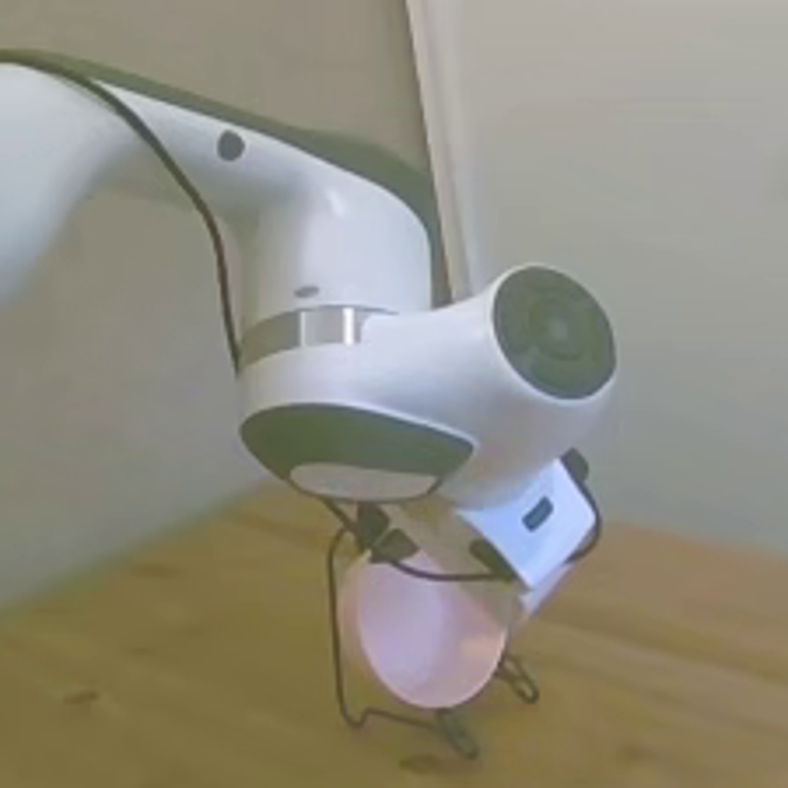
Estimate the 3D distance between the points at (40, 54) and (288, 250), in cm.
14.7
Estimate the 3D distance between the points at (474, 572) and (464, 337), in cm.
22.8
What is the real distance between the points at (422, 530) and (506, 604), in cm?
6.7
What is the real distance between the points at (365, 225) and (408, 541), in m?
0.27
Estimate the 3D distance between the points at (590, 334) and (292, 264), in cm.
14.5
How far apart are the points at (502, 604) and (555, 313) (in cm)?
23.9
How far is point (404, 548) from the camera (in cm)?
87.0
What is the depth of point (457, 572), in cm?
82.4
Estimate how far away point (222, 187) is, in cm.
64.9
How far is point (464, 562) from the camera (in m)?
0.81
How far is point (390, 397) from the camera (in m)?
0.63
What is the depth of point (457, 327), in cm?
63.3
